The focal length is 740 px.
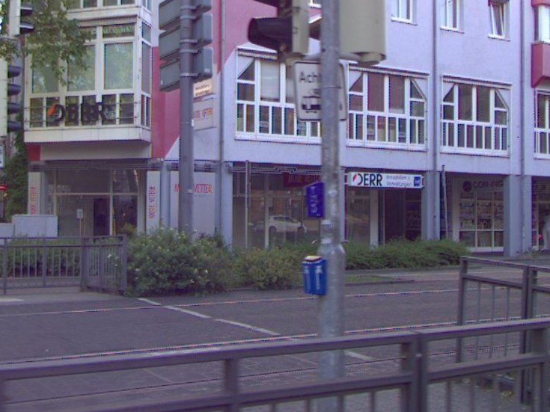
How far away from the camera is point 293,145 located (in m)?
23.8

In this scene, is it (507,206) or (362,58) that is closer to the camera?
(362,58)

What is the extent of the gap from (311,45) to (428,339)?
17393 millimetres

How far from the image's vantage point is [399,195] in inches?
1356

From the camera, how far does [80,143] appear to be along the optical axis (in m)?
21.4

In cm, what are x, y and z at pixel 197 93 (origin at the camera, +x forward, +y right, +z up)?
(2170, -231, 319)

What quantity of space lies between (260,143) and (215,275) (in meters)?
11.2

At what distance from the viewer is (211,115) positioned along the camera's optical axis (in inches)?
804

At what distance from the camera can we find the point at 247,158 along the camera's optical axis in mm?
24690

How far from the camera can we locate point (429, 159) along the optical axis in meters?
27.1

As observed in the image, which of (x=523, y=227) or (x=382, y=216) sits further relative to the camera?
(x=382, y=216)

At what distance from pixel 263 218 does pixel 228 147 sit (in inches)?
196

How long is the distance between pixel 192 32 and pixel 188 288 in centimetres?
427

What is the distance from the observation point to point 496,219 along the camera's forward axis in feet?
112

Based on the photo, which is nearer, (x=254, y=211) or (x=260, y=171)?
(x=260, y=171)

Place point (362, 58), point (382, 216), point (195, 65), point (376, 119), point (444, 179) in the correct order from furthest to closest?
1. point (382, 216)
2. point (444, 179)
3. point (376, 119)
4. point (195, 65)
5. point (362, 58)

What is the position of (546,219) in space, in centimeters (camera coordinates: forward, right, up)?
(3556, 1221, -58)

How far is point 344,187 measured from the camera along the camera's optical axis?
98.9ft

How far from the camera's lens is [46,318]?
8.74 meters

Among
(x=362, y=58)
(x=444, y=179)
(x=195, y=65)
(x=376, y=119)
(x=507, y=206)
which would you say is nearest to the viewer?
(x=362, y=58)

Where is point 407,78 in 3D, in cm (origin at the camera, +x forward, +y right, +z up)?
(2675, 457, 435)

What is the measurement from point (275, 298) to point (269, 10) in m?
6.80

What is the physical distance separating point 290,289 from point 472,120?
1819 centimetres
